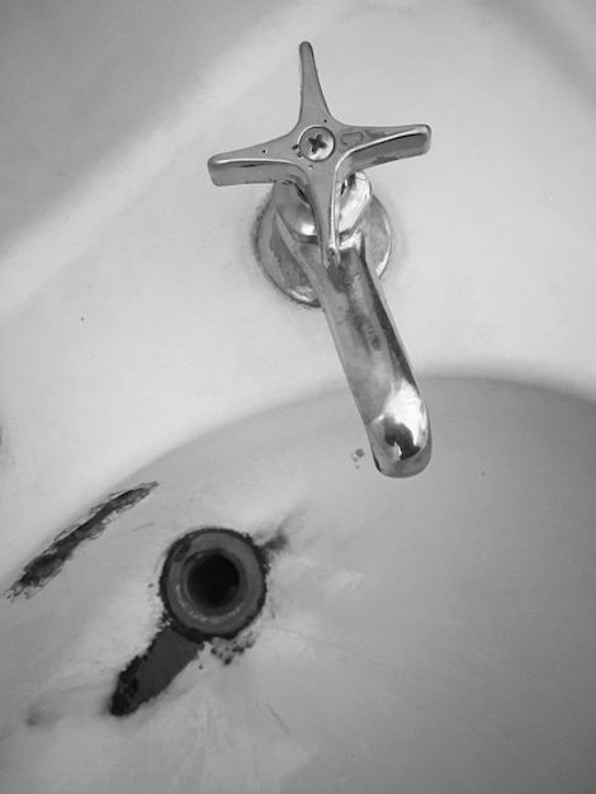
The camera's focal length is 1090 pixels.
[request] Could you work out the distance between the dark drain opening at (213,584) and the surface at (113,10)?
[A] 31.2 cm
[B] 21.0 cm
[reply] B
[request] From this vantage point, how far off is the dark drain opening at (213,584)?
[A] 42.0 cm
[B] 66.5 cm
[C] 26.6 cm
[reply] A
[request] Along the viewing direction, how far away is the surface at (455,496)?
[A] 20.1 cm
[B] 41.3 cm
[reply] B
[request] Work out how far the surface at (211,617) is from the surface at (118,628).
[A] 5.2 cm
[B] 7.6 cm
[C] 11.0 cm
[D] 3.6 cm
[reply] D
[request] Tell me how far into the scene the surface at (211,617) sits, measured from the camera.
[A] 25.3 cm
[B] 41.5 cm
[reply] B
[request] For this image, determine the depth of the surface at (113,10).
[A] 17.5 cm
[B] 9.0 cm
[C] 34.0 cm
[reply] C
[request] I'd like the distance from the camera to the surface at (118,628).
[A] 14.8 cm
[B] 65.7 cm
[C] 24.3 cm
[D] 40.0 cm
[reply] D
